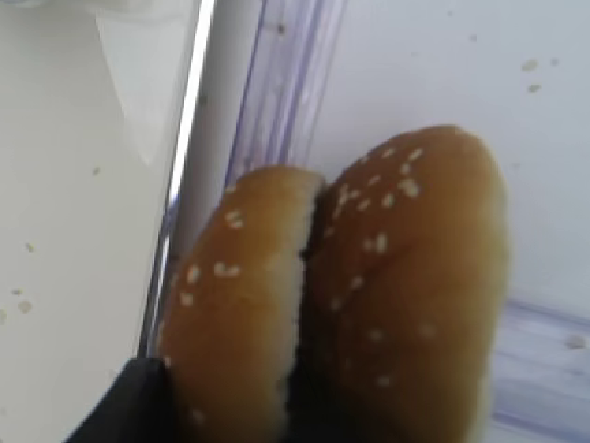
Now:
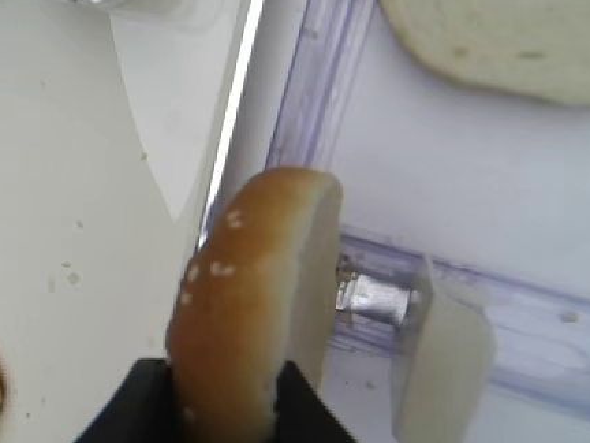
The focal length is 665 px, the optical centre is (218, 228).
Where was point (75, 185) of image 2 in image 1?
[22, 204]
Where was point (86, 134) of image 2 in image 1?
[31, 147]
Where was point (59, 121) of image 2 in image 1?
[0, 132]
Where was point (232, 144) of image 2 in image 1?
[194, 154]
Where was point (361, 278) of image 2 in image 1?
hidden
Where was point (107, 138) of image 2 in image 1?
[54, 151]
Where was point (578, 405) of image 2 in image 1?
[588, 437]
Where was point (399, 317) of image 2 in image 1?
hidden
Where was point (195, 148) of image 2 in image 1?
[153, 160]
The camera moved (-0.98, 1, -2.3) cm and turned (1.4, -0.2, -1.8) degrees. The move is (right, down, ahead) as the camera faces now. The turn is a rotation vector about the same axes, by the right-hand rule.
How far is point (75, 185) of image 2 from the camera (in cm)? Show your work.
In image 1: (22, 204)
Lens distortion: small
With the camera's turn undone = (22, 204) rotated by (-1.4, 0.2, 1.8) degrees = (25, 214)
Disparity in x = 25 - 75 = -50 px
Pixels from centre = 25 - 218 = -193 px
Depth = (focal length * move right - pixels from centre * move ahead) / disparity = (665 * (-0.98) - (-193) * (-2.3)) / (-50) = (-651.7 - 443.9) / (-50) = -1095.6 / (-50) = 21.9 cm
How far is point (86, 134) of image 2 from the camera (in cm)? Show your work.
In image 1: (31, 147)
Lens distortion: small
With the camera's turn undone = (31, 147) rotated by (-1.4, 0.2, 1.8) degrees = (36, 158)
Disparity in x = 36 - 86 = -50 px
Pixels from centre = 36 - 218 = -182 px
Depth = (focal length * move right - pixels from centre * move ahead) / disparity = (665 * (-0.98) - (-182) * (-2.3)) / (-50) = (-651.7 - 418.6) / (-50) = -1070.3 / (-50) = 21.4 cm
